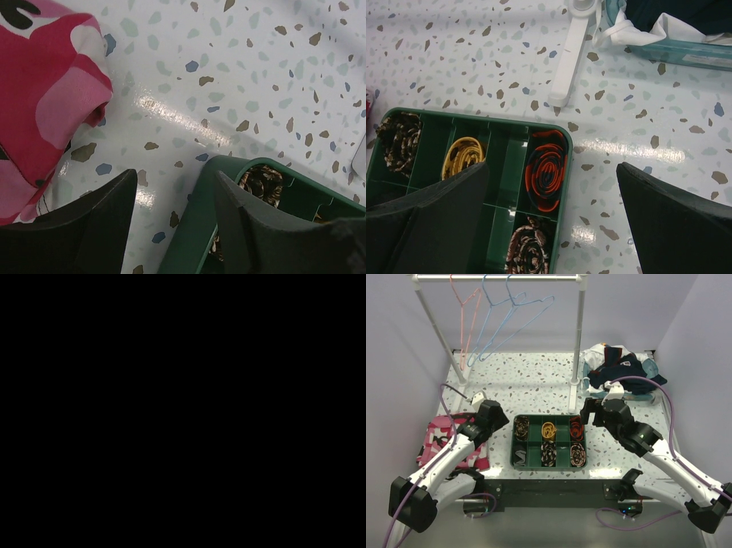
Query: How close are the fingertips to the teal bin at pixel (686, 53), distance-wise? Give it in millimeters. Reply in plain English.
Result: roughly 249 mm
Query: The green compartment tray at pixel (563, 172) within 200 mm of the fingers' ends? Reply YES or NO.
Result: YES.
